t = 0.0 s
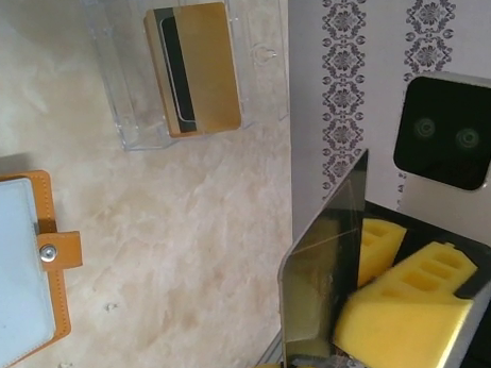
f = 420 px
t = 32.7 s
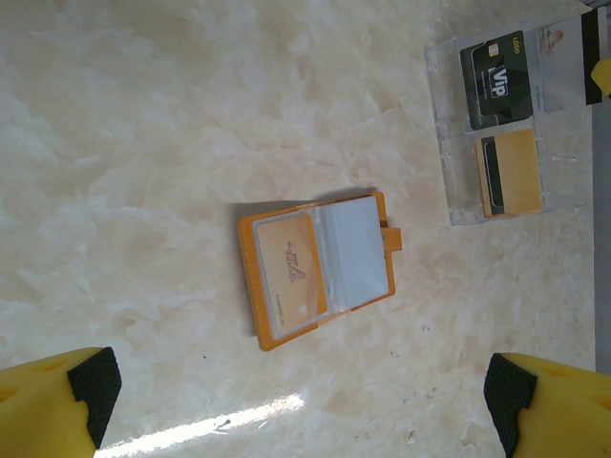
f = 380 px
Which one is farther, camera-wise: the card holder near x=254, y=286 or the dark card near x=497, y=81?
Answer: the dark card
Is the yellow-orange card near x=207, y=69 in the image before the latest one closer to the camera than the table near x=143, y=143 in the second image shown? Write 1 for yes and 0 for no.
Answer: 0
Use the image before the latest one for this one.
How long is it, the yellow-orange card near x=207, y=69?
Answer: roughly 8.8 centimeters
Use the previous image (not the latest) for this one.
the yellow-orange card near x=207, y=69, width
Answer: roughly 5.6 centimeters
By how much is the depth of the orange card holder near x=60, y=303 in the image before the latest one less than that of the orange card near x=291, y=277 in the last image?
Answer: 5.5 centimeters
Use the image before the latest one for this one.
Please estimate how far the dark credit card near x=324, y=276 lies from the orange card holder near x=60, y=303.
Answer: roughly 20.7 centimeters
